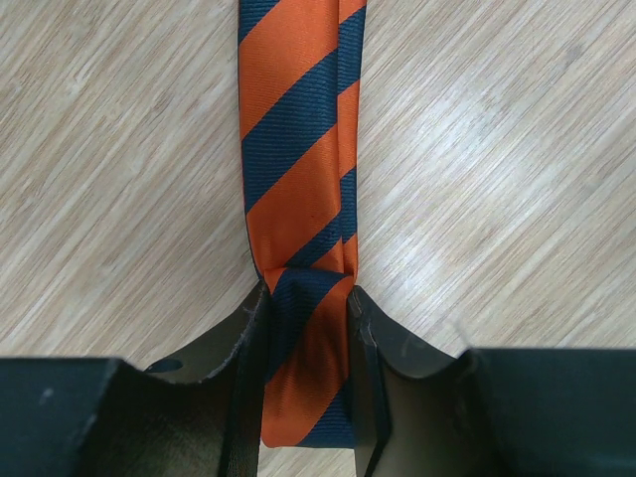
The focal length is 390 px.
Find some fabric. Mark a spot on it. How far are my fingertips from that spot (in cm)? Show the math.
Where the fingertips would meet: pixel (309, 288), depth ≈ 14.9 cm
Fabric: pixel (299, 45), depth ≈ 13.0 cm
Forward = object depth − fingertip depth = 13.0 − 14.9 = -1.9 cm
Right of the fingertips ≈ -0.3 cm
Down from the fingertips ≈ -8.4 cm
Total distance = √(forward² + right² + down²) = √((-1.9)² + (-0.3)² + (-8.4)²) = 8.6 cm
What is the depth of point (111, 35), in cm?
13.8
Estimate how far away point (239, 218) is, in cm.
14.8
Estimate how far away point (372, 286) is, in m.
0.152
